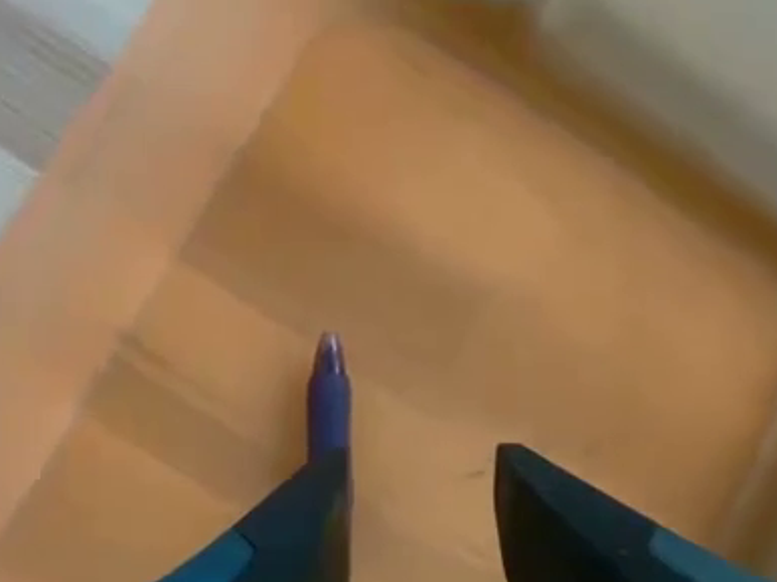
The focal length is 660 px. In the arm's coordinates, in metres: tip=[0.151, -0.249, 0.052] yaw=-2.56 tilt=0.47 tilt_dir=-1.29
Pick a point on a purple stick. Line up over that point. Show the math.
Purple stick: pixel (327, 401)
Spot straight below the gripper: (374, 452)
Offset right in the picture ≈ -0.013 m
Offset up in the picture ≈ 0.013 m
Picture right, in the arm's axes = (cos(yaw), sin(yaw)) = (cos(-2.56), sin(-2.56)) = (-0.836, -0.549)
Picture up, in the arm's axes = (-sin(yaw), cos(yaw)) = (0.549, -0.836)
Move = offset right × picture right + offset up × picture up = -0.013 × (-0.836, -0.549) + 0.013 × (0.549, -0.836) = (0.018, -0.004) m
Target = tip + move = (0.151, -0.249) + (0.018, -0.004) = (0.169, -0.253) m
Length of the move = √(0.018² + (-0.004)²) = 0.018 m
Lined up already (within 0.02 m)? 0.018 < 0.02, so yes
